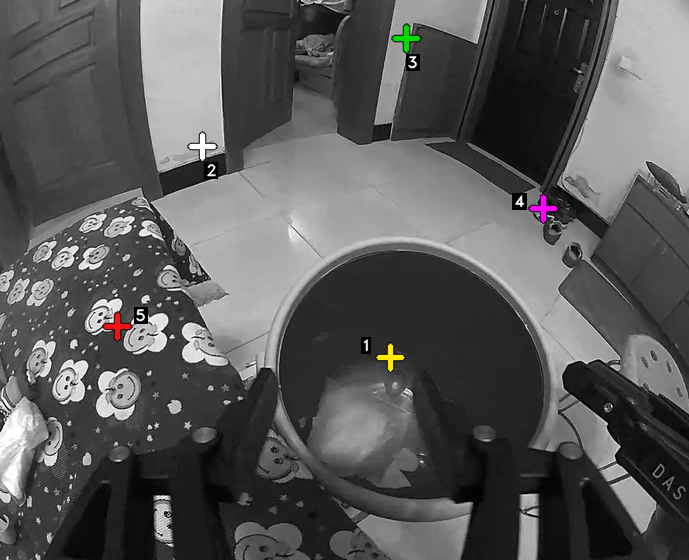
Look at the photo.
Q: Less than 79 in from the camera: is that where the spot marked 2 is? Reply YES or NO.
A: YES
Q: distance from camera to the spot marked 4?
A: 59.5 in
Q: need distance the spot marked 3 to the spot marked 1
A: 76.2 in
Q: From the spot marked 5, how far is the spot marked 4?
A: 76.7 in
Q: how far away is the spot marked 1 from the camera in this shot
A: 15.9 in
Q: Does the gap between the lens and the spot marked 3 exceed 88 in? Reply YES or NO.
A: NO
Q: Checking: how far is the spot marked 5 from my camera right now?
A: 7.1 in
